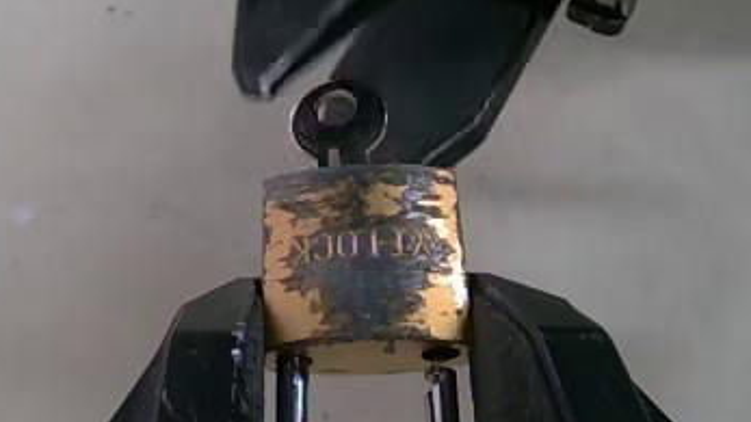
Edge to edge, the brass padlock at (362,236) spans 0.9 inches.
